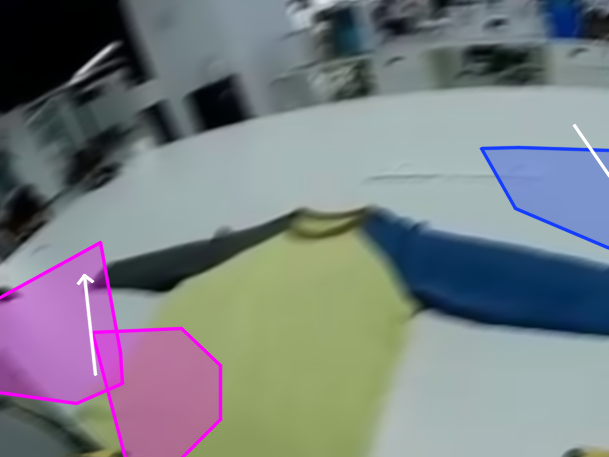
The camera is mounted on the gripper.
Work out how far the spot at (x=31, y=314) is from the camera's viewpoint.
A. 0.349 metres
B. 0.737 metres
B. 0.737 metres
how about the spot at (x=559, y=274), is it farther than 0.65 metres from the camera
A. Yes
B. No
B. No
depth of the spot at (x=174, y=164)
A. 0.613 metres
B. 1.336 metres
B. 1.336 metres
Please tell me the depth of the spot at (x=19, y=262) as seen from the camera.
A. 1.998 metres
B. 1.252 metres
B. 1.252 metres
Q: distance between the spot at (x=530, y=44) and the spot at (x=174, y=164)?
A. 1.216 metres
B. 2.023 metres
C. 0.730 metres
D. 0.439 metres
B. 2.023 metres
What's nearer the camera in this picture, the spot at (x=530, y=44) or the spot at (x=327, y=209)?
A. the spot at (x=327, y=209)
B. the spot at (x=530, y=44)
A. the spot at (x=327, y=209)
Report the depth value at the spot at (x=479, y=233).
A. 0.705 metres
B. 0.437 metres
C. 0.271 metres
B. 0.437 metres
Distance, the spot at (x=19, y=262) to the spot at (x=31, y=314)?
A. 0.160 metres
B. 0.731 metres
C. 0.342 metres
B. 0.731 metres
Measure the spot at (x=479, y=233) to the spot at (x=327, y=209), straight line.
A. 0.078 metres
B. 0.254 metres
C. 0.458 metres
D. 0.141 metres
B. 0.254 metres
